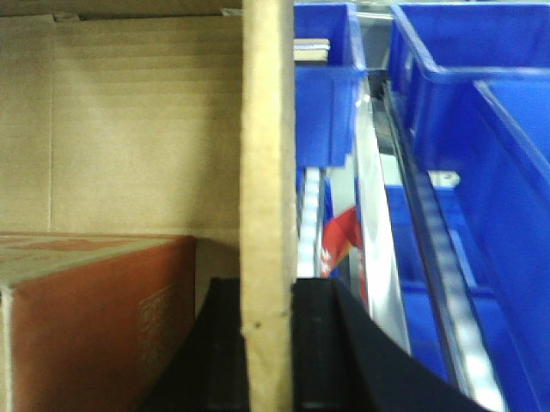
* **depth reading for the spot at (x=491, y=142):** 52 cm
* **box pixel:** (x=129, y=121)
